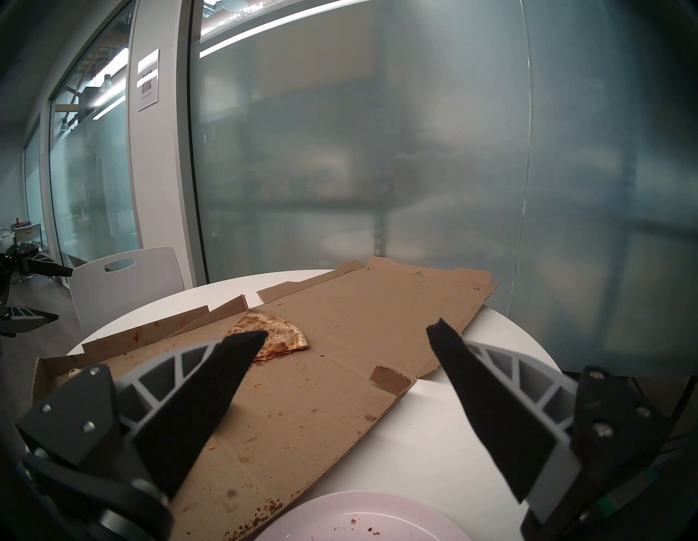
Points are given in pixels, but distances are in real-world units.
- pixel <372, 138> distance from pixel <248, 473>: 34.5 inches
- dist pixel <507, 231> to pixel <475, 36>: 22.3 inches
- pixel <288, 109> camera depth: 36.3 inches
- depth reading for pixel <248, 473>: 8.8 inches
